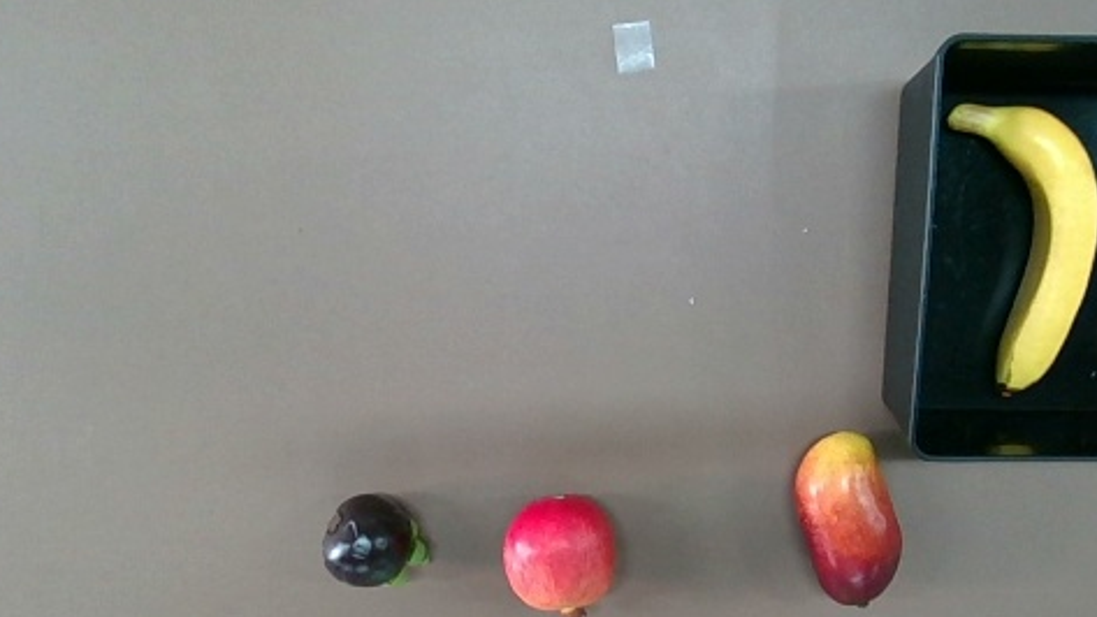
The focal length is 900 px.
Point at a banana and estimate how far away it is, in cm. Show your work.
Pixel: (1037, 144)
Opposite edges: (1013, 106), (1059, 348)
Apparent size = √((1059 − 1013)² + (348 − 106)²) = 246 px
Real size ≈ 15.7 cm
Distance from the camera = focal length × real size / apparent size = 900 × 15.7 / 246 = 57.4 cm
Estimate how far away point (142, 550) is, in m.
0.65
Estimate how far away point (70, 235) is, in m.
0.60
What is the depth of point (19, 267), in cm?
60.4
